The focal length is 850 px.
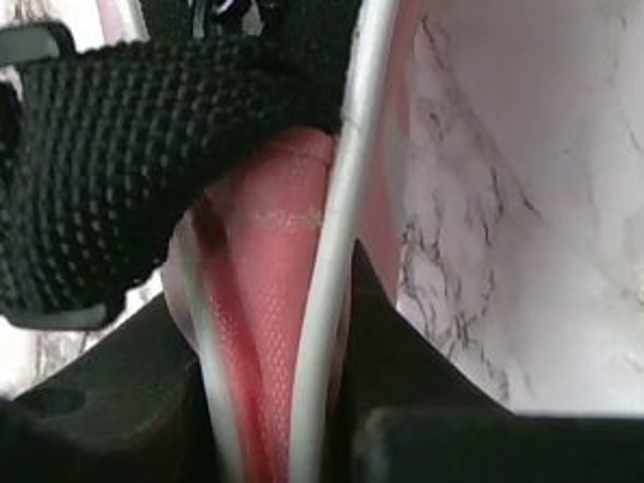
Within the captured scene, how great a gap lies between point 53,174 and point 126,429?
0.072 feet

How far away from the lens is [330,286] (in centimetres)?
7.7

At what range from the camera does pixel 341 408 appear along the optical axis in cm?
8.4

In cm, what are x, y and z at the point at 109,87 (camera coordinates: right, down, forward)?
(-1.7, -1.2, 6.6)

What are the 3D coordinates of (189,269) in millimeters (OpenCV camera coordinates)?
(-13, 3, 82)

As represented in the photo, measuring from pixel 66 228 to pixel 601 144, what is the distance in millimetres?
269

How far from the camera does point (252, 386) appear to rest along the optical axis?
0.08m

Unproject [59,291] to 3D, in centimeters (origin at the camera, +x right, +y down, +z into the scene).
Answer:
(-2.2, 0.4, 7.1)

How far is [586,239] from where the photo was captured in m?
0.31

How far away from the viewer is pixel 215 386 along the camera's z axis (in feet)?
0.28

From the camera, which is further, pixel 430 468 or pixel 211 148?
pixel 211 148

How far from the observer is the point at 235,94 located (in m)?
0.07

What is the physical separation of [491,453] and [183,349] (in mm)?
66

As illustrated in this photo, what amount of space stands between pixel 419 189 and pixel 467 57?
0.06m

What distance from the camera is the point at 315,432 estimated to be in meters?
0.07

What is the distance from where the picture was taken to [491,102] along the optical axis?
0.32 m

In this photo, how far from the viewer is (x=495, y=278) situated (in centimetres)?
33.4

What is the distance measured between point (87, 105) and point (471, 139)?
275 mm
